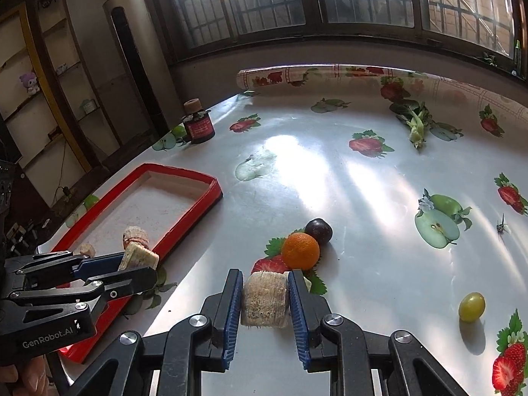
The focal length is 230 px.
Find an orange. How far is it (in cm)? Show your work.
Position in the image: (300, 251)
Endpoints: (281, 248), (319, 253)
Span in the image = √((319 - 281)² + (253 - 248)²) = 38 px
True span ≈ 3.4 cm
Distance from the camera = focal length × true span / span in the image = 230 × 3.4 / 38 = 20.6 cm
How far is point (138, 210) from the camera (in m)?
0.338
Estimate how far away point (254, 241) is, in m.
0.256
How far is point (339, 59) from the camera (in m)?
1.051
